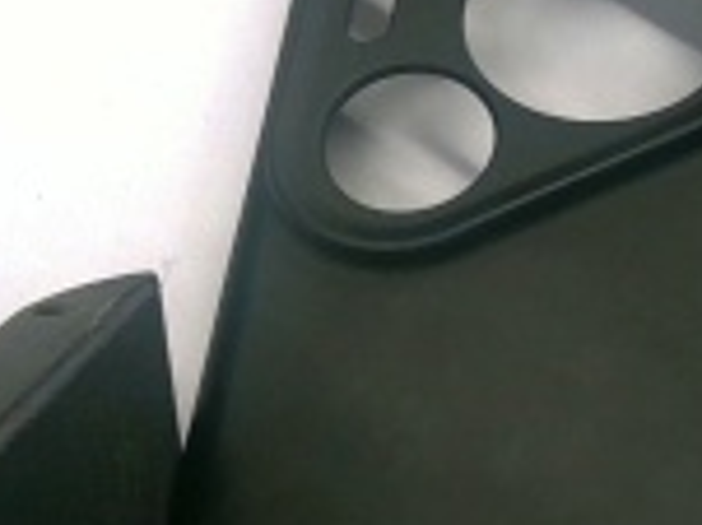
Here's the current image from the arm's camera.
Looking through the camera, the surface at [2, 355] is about 8 centimeters away.
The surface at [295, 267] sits 9 centimeters from the camera.
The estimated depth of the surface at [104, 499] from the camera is 8 centimeters.
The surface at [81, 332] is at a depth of 8 centimeters.
